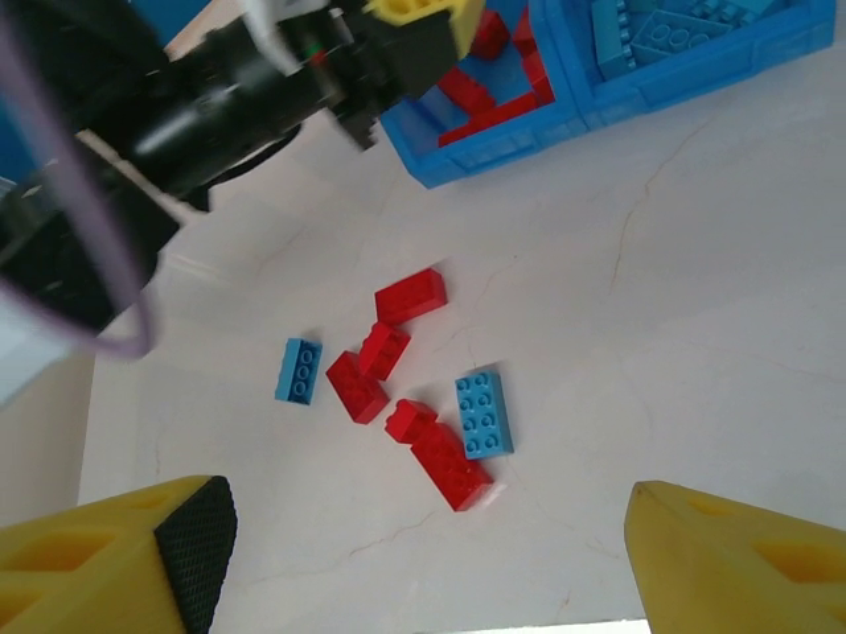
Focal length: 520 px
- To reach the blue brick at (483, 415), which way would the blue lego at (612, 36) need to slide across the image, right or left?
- left
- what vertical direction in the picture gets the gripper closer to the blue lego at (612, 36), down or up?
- up
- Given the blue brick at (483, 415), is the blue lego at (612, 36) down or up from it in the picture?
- up
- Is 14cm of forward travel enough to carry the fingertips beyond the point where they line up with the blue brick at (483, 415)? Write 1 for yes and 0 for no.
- 0
